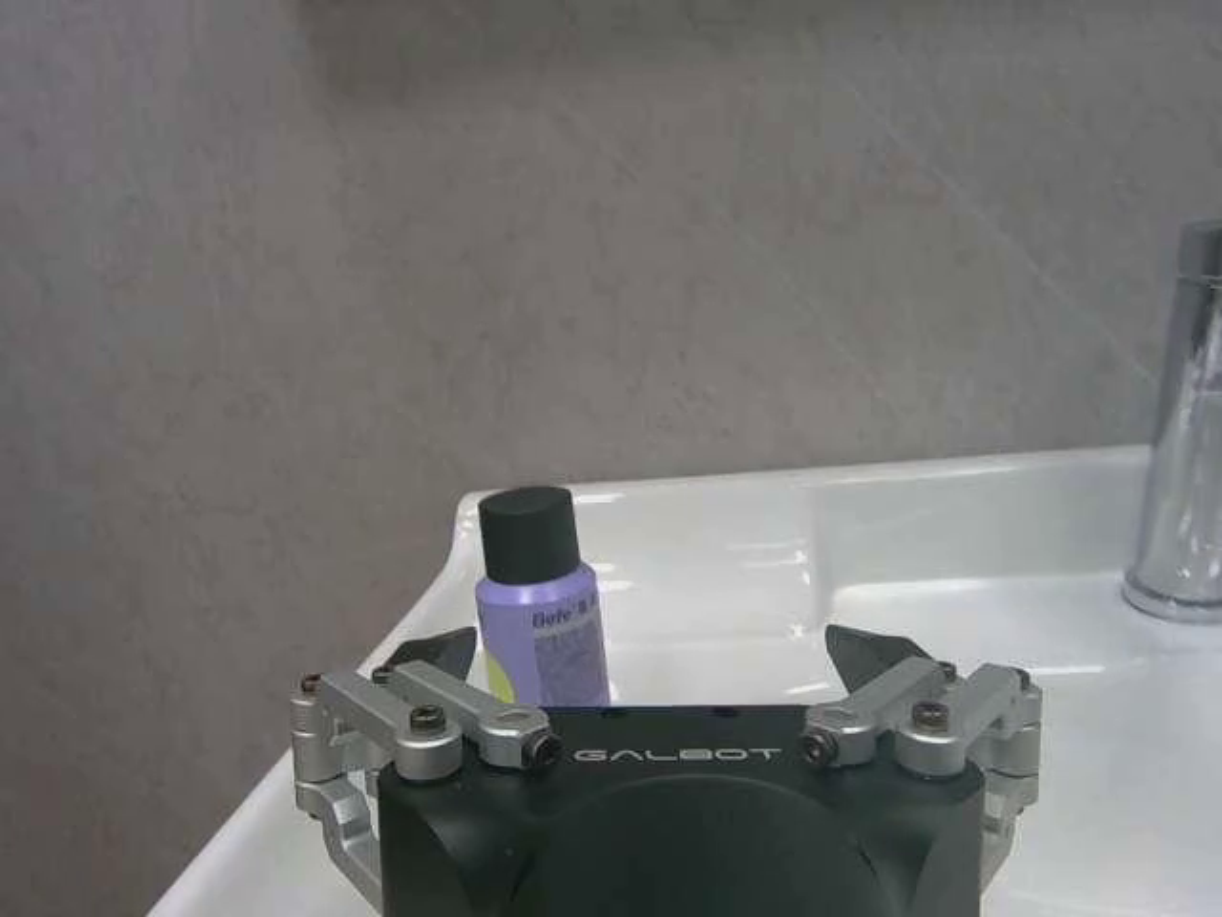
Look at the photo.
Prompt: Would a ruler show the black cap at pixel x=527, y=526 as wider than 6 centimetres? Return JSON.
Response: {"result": false}

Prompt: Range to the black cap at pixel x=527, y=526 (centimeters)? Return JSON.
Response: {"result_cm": 25.9}

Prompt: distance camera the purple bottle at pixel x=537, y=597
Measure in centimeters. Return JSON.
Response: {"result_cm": 25.8}

